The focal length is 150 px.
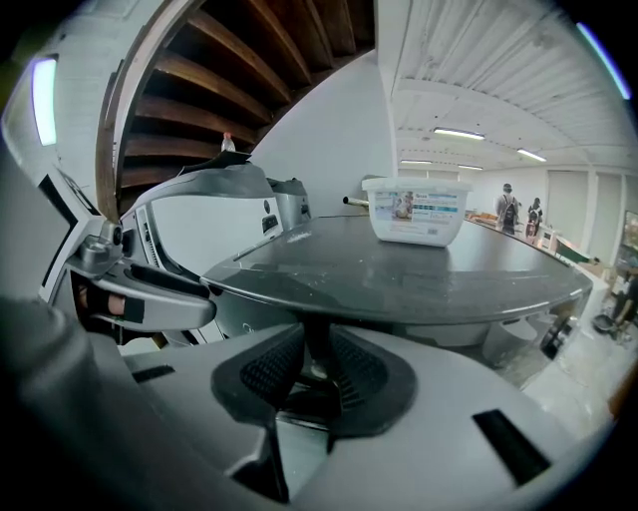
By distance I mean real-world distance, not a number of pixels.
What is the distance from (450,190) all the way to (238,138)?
5.463 ft

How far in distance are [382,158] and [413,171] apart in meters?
4.494

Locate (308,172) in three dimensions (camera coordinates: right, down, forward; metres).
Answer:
(-0.103, -0.804, 1.377)

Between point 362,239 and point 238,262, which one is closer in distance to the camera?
point 238,262

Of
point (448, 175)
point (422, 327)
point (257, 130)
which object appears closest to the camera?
point (422, 327)

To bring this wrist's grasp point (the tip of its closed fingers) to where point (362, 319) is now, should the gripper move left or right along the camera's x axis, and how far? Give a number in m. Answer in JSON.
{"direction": "right", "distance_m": 0.041}

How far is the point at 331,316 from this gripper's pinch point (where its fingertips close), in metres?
0.017

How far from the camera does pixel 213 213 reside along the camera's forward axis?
34.9cm

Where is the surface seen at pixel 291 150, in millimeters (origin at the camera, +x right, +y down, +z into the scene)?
(-273, -1034, 1322)

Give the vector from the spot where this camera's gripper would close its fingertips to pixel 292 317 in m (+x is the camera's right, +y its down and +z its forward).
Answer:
(-0.015, 0.000, 0.011)

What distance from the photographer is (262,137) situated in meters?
1.298

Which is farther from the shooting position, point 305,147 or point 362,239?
point 305,147

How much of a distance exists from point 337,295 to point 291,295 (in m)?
0.038

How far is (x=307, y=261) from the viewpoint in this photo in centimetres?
16.9

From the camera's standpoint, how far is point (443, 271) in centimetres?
13.2

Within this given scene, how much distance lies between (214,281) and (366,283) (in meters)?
0.161

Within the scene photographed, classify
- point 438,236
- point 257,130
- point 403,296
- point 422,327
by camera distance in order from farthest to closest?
1. point 257,130
2. point 438,236
3. point 403,296
4. point 422,327

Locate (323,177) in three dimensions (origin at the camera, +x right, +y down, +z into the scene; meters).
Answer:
(0.044, -0.746, 1.374)

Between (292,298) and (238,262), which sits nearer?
(292,298)

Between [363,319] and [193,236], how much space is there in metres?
0.447

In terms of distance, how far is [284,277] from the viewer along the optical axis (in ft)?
0.470

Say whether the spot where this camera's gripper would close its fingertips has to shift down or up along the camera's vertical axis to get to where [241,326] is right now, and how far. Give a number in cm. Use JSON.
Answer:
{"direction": "down", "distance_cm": 2.6}

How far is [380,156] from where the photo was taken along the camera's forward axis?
1.225m

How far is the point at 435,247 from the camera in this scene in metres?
0.196

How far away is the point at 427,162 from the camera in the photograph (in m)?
3.912

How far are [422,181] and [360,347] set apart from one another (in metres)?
0.215

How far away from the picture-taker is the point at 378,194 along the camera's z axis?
0.699 ft
